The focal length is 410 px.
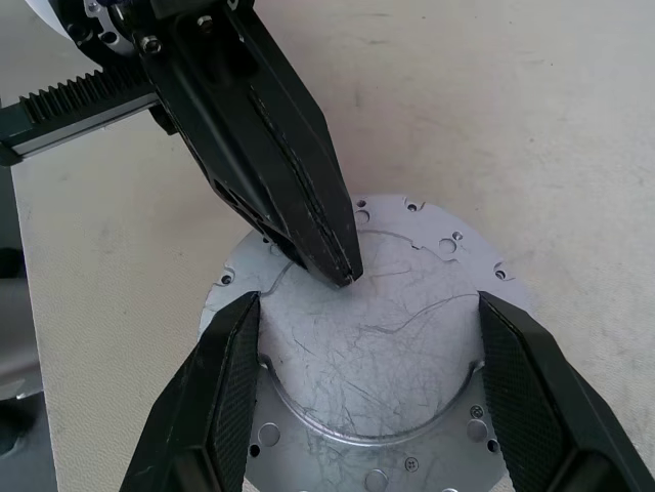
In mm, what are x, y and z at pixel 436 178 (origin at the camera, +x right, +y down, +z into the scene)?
(46, -27, 166)

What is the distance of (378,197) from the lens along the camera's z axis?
11.9cm

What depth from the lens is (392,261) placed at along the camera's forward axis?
0.106m

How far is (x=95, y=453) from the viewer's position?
12.2cm

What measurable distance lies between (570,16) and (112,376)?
0.271 metres

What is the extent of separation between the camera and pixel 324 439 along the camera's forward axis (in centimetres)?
8.8

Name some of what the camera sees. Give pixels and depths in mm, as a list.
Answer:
- motor housing (375,354): 94 mm

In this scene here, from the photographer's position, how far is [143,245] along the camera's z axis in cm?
15.2

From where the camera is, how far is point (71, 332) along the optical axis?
138 mm

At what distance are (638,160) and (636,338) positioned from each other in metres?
0.081

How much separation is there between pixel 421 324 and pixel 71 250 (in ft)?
0.441

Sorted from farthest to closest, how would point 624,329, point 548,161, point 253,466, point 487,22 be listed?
point 487,22 > point 548,161 > point 624,329 > point 253,466

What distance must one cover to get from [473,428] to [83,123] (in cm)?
12.0

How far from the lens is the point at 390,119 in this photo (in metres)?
0.180

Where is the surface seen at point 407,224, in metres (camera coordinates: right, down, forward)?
(0.023, -0.006, 0.113)

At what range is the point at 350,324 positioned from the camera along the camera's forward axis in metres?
0.098

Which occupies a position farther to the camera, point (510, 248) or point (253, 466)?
point (510, 248)

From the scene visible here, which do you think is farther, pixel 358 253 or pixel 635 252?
pixel 635 252
